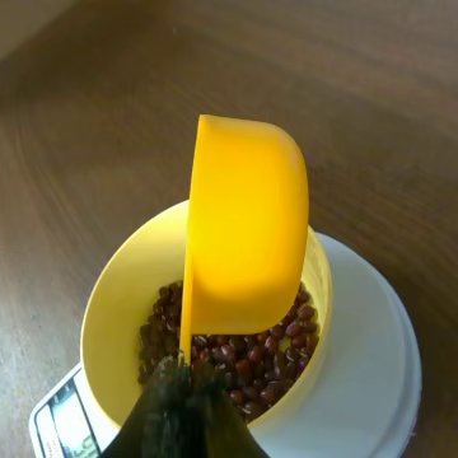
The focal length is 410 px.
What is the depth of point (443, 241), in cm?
23.3
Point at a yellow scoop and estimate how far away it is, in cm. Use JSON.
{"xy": [248, 218], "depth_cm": 9.5}
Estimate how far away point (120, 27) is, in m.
0.624
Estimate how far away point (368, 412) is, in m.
0.169
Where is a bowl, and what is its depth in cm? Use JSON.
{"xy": [146, 265], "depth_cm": 22.8}
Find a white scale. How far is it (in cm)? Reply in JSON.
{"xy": [353, 420], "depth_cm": 17.0}
